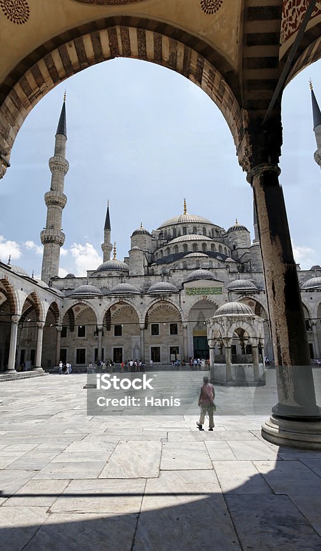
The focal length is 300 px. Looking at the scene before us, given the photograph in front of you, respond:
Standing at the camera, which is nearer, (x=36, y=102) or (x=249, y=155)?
(x=249, y=155)

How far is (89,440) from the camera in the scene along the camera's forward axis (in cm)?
417

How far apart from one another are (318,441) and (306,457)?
348 mm

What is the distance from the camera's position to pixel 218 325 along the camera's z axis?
1385cm

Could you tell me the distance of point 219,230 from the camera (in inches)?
1556

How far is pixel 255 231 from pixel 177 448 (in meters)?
35.8

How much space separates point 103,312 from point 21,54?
21052 mm

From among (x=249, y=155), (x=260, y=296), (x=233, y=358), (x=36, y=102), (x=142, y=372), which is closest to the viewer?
(x=249, y=155)

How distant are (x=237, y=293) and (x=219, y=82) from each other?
2051 cm

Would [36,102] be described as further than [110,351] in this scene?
No

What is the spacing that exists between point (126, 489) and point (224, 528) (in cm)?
95

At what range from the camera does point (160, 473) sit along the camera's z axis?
2.90 m

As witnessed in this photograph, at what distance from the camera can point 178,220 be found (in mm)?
40128

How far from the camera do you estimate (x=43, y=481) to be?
2741 millimetres

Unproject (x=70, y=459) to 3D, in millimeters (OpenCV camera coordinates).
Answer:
(-1012, 2060, 3361)

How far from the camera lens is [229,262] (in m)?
30.5

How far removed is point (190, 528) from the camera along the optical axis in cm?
198

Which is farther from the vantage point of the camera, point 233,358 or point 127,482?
point 233,358

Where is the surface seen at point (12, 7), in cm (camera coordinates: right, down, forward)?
(-243, -440, 509)

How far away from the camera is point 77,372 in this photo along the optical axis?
23881 millimetres

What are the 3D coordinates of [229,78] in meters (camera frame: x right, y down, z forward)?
(1.18, -3.37, 5.31)

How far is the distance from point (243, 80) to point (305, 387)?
4805 mm

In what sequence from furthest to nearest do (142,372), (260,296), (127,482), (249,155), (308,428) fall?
1. (260,296)
2. (142,372)
3. (249,155)
4. (308,428)
5. (127,482)
